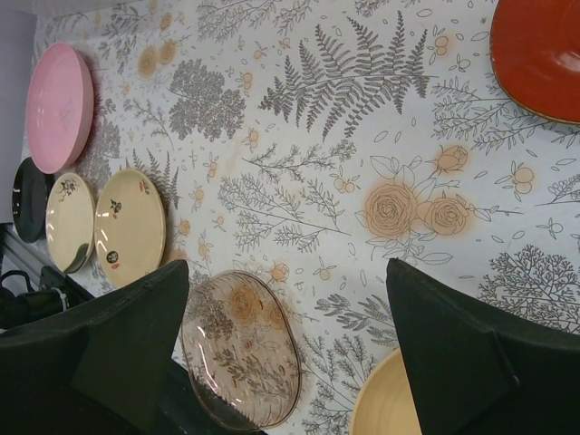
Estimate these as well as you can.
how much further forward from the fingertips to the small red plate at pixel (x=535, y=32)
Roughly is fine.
14 centimeters

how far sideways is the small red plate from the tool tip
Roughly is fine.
14 centimeters right

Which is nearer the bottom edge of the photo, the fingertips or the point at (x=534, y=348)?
the point at (x=534, y=348)

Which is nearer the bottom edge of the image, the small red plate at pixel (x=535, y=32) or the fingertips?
the fingertips

